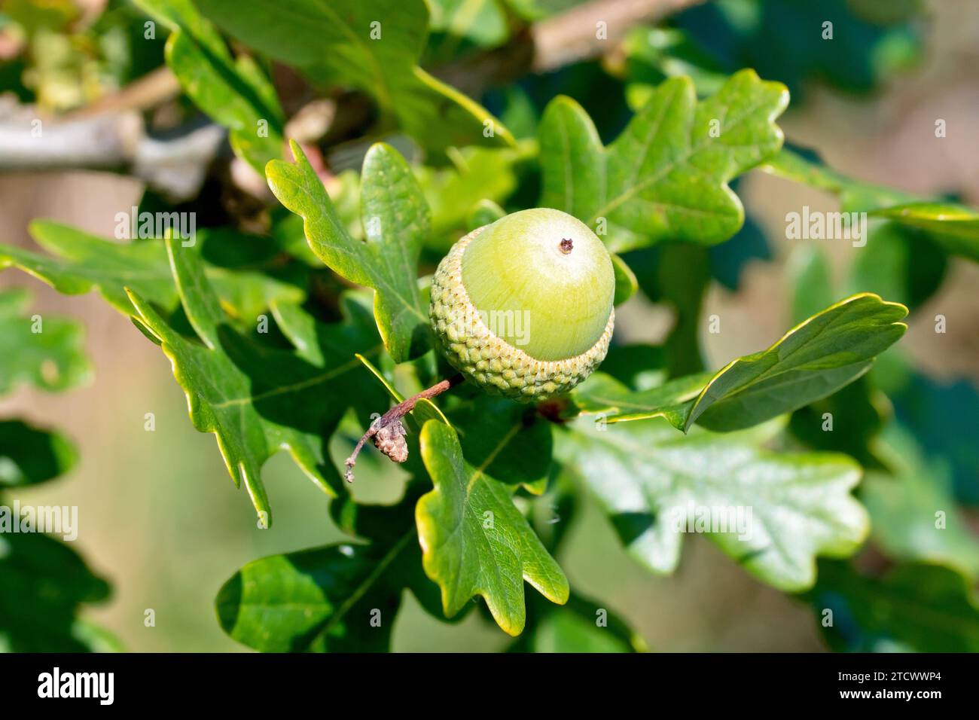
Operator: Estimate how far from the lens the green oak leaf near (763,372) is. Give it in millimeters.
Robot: about 132 mm
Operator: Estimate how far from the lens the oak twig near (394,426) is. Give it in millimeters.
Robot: about 129 mm
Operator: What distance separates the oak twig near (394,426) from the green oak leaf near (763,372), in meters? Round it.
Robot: about 0.04 m
